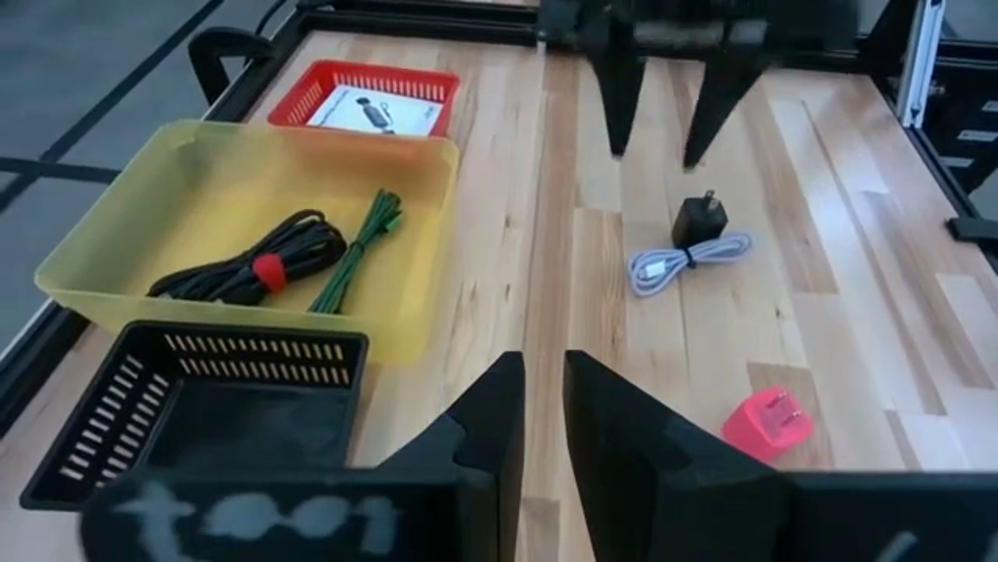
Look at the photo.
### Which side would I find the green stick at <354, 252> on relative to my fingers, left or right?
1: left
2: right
1

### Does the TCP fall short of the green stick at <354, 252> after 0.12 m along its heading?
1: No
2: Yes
2

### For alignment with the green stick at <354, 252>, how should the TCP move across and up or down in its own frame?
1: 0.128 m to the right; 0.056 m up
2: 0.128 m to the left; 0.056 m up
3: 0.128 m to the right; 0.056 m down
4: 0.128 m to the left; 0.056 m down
4

